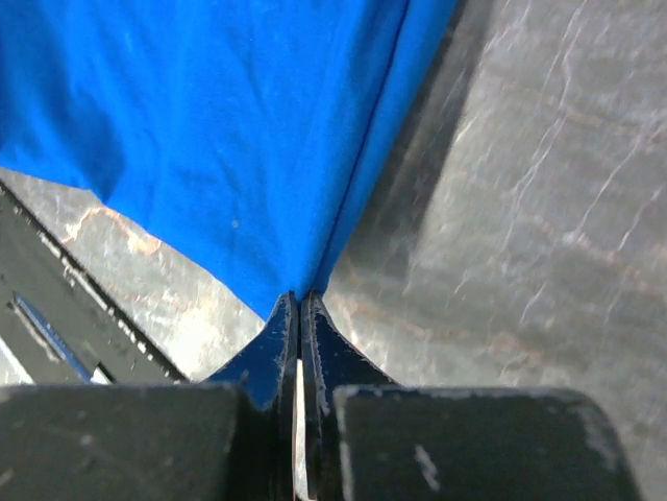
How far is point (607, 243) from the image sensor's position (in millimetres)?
133

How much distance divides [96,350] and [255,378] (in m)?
0.248

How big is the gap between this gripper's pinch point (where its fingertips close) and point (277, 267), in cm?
3.7

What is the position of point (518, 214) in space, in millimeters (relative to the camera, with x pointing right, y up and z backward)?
(57, 11, -144)

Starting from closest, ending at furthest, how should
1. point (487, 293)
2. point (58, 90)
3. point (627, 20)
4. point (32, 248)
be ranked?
point (627, 20)
point (487, 293)
point (58, 90)
point (32, 248)

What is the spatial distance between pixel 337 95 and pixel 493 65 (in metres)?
0.049

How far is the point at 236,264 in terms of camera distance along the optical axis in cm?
19.6

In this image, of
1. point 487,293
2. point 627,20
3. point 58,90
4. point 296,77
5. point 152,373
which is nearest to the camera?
point 627,20

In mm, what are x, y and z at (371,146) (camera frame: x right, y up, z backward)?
(12, 34, -150)

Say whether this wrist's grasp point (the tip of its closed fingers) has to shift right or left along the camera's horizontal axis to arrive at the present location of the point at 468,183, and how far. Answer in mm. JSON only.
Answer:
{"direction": "right", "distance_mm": 55}

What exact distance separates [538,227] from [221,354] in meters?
0.155

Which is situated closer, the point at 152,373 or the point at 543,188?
the point at 543,188

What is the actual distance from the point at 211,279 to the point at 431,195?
0.116 metres

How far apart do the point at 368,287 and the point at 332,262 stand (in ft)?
0.095

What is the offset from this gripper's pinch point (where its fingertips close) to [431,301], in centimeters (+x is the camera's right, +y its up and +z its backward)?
(4.5, -0.1, -1.3)

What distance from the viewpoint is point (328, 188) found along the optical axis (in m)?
0.147

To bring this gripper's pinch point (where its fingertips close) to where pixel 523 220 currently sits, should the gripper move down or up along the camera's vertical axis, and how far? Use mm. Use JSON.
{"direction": "up", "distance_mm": 26}

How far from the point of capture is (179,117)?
0.199m

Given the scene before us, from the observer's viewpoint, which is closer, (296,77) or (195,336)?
(296,77)

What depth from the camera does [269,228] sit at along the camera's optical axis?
186 millimetres

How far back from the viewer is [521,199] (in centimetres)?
14.3

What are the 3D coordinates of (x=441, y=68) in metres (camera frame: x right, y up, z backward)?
(0.035, 0.059, -0.149)

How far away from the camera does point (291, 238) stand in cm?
17.1

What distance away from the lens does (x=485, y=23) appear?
0.460ft

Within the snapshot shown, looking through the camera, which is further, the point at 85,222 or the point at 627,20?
the point at 85,222

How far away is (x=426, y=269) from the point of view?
0.529ft
